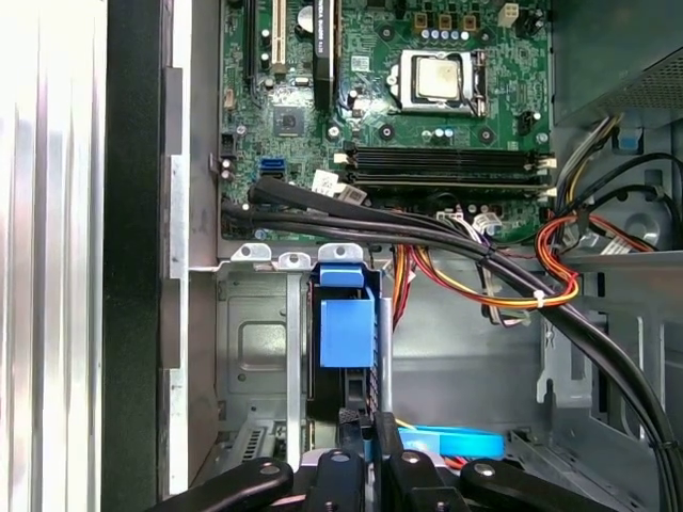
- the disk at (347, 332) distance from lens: 163 mm
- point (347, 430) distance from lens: 155 mm
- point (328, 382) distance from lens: 166 mm
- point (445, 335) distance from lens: 327 mm
